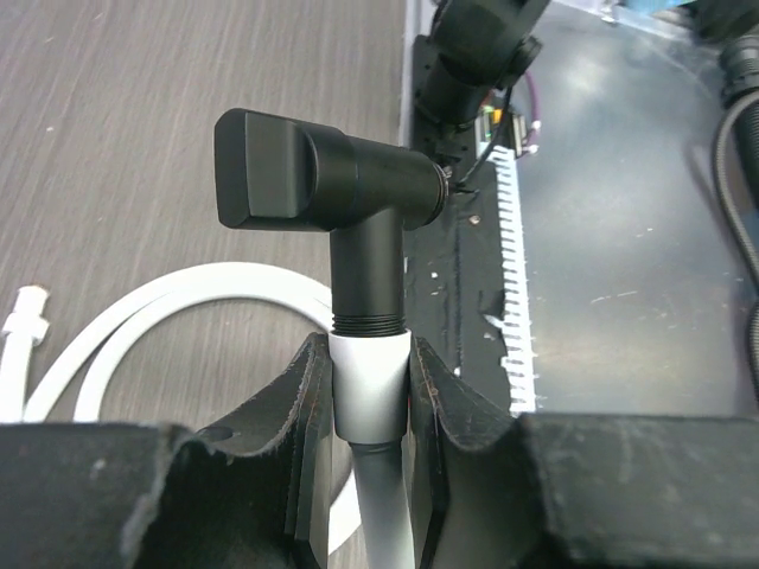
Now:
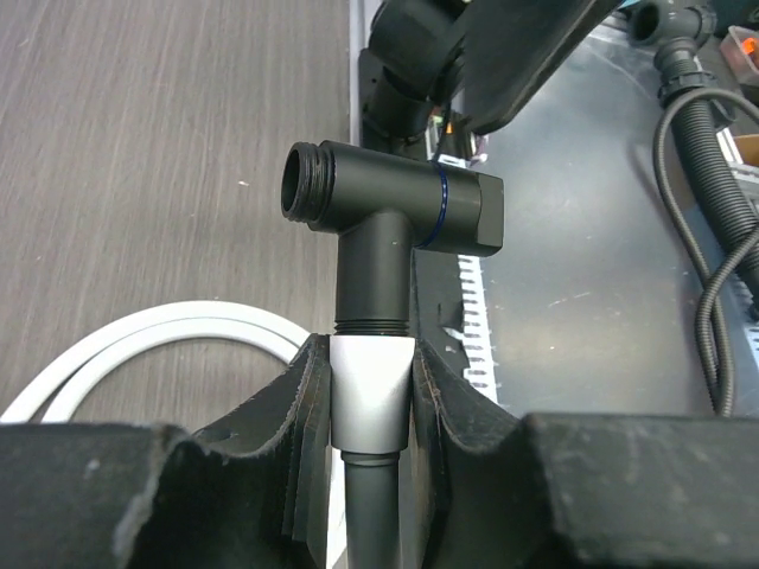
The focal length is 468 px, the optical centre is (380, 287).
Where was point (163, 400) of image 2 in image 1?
[207, 361]
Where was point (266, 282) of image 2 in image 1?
[311, 257]
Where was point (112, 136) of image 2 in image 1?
[173, 108]
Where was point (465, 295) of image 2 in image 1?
[507, 284]
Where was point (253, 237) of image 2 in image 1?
hidden
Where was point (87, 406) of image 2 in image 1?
[132, 361]
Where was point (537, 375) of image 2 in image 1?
[577, 369]
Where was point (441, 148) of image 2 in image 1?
[491, 138]
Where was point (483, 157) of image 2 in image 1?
[533, 148]
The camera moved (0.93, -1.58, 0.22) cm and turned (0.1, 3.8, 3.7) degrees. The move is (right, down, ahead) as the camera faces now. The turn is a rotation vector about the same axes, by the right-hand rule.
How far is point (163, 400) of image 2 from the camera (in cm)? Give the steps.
Same point in image 1: (207, 361)
Lens distortion: small
Without the rotation = (207, 361) rotated by (-0.1, -3.8, -3.7) degrees = (176, 376)
Disparity in y = 376 - 400 = -24 px
Pixels from centre = 376 - 287 = 89 px
Depth = (focal length * move down - pixels from centre * move ahead) / disparity = (468 * (-1.58) - 89 * 0.22) / (-24) = (-739.44 - 19.58) / (-24) = -759.02 / (-24) = 31.6 cm
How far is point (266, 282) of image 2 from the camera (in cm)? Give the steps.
Same point in image 1: (311, 257)
Lens distortion: small
Without the rotation = (311, 257) rotated by (-0.1, -3.8, -3.7) degrees = (277, 263)
Disparity in y = 263 - 282 = -19 px
Pixels from centre = 263 - 287 = -24 px
Depth = (focal length * move down - pixels from centre * move ahead) / disparity = (468 * (-1.58) - (-24) * 0.22) / (-19) = (-739.44 - (-5.28)) / (-19) = -734.16 / (-19) = 38.6 cm
